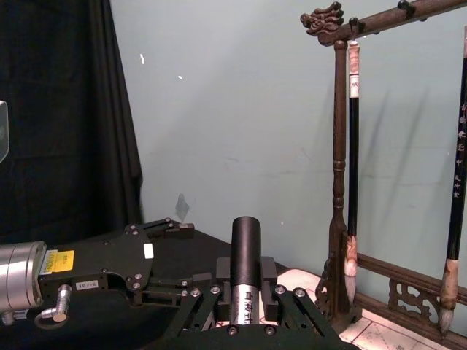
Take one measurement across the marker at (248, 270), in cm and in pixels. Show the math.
Real size ≈ 1.6 cm
Endpoints: (230, 270), (260, 270)
Size in the image = 260 - 230 = 30 px
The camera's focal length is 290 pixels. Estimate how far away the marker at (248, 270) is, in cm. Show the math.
Depth = focal length · real size / size in the image = 290 · 1.6 / 30 = 15.5 cm
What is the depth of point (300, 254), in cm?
48.8
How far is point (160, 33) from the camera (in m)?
0.693
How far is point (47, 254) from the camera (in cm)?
26.1
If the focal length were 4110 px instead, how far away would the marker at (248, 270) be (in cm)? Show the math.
Depth = focal length · real size / size in the image = 4110 · 1.6 / 30 = 219.2 cm
